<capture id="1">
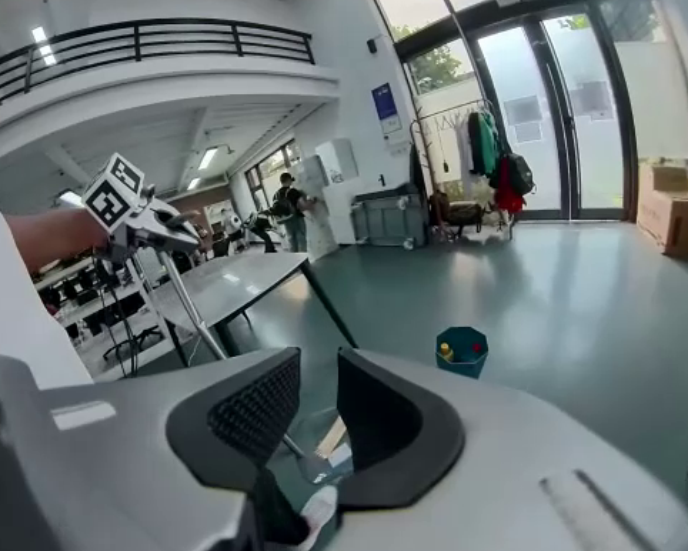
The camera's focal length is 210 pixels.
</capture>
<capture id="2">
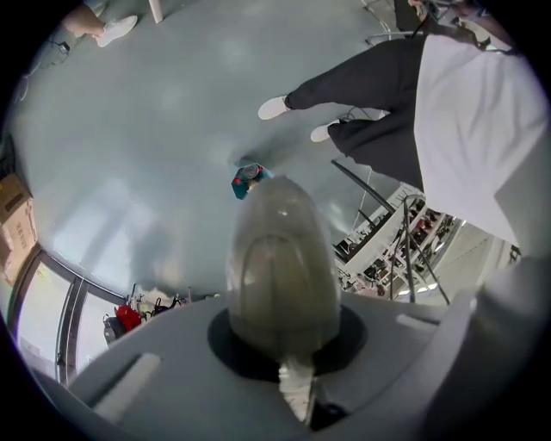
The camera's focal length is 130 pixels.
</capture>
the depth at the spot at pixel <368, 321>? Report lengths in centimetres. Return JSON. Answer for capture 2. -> {"estimate_cm": 6}
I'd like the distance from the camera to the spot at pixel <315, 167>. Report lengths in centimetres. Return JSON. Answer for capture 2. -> {"estimate_cm": 107}
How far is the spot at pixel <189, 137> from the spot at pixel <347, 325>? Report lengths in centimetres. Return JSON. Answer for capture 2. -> {"estimate_cm": 95}
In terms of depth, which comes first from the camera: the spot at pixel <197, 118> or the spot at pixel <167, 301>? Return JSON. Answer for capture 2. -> {"estimate": "spot at pixel <197, 118>"}
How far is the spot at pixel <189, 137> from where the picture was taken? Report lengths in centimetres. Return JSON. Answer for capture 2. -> {"estimate_cm": 60}
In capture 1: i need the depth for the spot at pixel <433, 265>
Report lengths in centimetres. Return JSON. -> {"estimate_cm": 210}
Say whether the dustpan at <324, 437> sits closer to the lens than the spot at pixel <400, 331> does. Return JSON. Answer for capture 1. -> {"estimate": true}
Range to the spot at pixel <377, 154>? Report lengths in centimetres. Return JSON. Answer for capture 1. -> {"estimate_cm": 278}
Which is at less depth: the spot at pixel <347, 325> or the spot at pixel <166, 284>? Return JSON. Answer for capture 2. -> {"estimate": "spot at pixel <347, 325>"}
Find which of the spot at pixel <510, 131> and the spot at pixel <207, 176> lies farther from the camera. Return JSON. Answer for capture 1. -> {"estimate": "spot at pixel <207, 176>"}
